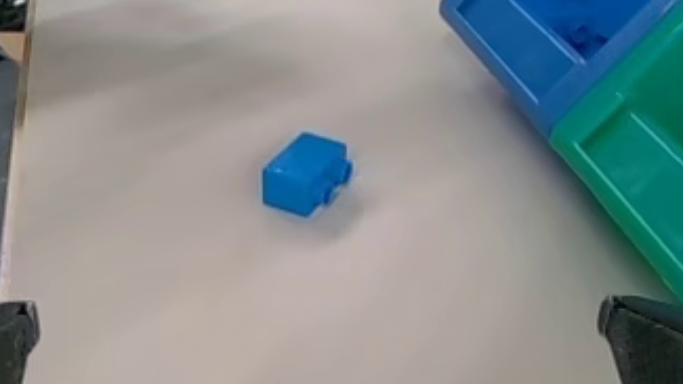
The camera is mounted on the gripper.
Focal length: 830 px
Query: The blue block at (312, 166) width? In centimetres, please.
Result: About 3.2 centimetres
